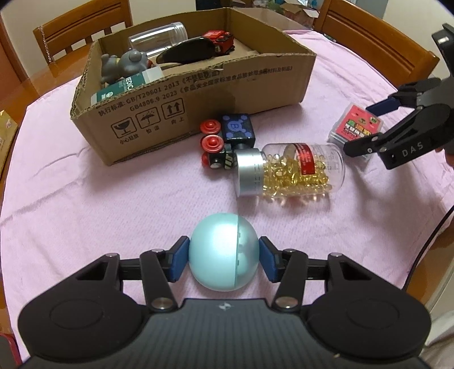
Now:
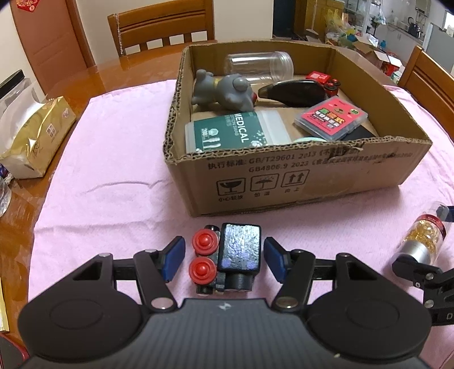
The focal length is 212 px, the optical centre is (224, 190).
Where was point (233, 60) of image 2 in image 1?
[132, 39]
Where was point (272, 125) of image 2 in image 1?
[153, 76]
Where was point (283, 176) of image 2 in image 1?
[161, 109]
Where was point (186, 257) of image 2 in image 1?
[107, 197]
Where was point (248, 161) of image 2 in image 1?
[126, 102]
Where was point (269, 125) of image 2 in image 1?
[151, 76]
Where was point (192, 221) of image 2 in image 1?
[109, 170]
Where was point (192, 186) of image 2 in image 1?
[95, 134]
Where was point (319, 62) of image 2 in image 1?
[218, 23]
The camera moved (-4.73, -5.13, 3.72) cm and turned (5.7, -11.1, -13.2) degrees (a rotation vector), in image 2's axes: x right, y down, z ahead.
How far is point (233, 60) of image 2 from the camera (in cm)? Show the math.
Match in image 1: (132, 39)
Lens distortion: too large to triangulate
Depth by eye ≈ 24.0 cm
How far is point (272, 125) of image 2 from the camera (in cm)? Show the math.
Match in image 1: (153, 76)
Lens distortion: too large to triangulate
Depth by eye ≈ 16.4 cm
